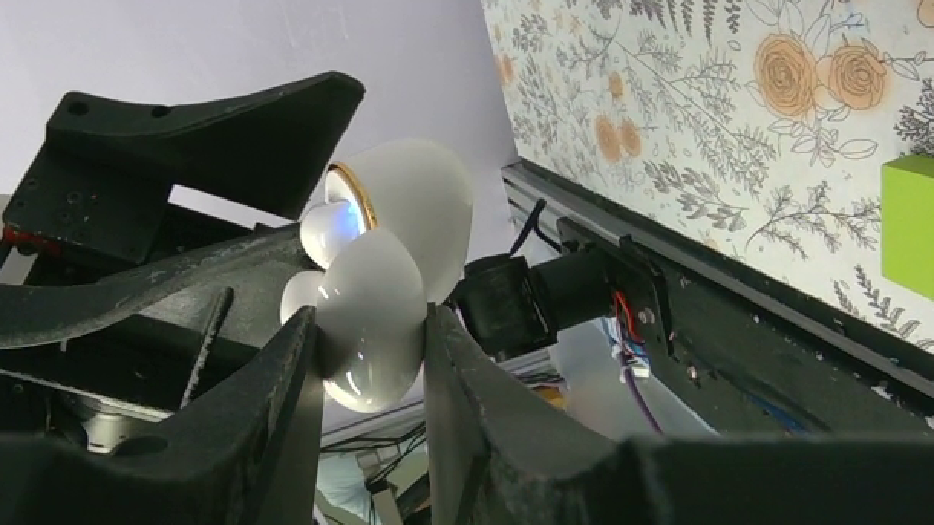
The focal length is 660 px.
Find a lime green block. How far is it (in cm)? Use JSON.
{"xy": [927, 207], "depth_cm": 23.4}
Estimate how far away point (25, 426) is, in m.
0.263
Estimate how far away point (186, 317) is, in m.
0.194
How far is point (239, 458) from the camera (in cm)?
6.6
